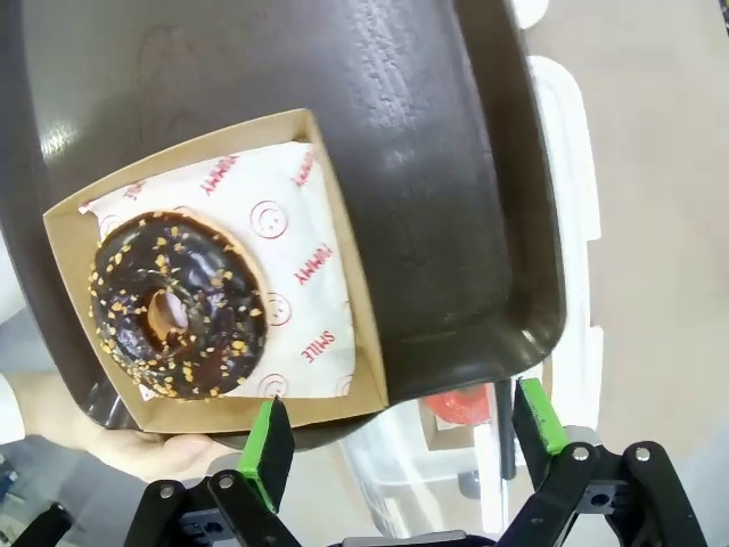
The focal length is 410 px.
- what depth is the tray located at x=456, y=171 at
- 20cm.
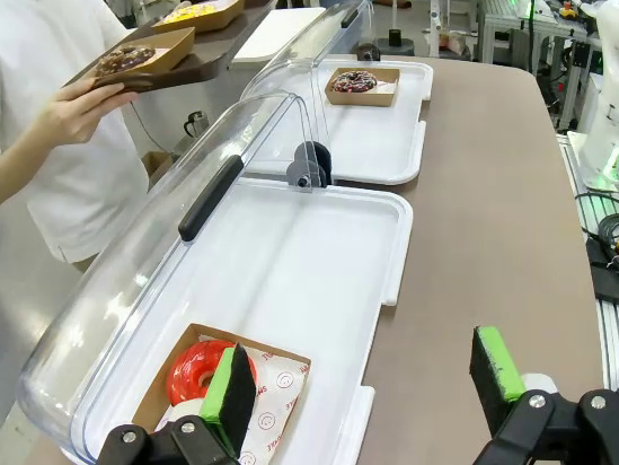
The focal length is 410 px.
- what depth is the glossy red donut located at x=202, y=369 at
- 38cm.
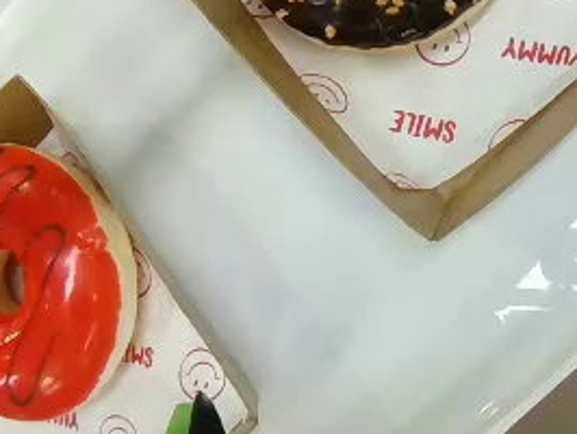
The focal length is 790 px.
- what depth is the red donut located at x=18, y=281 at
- 26cm.
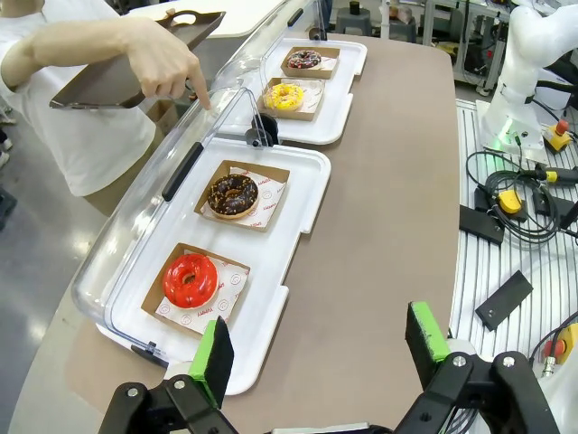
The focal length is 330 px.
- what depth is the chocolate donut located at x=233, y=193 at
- 59cm.
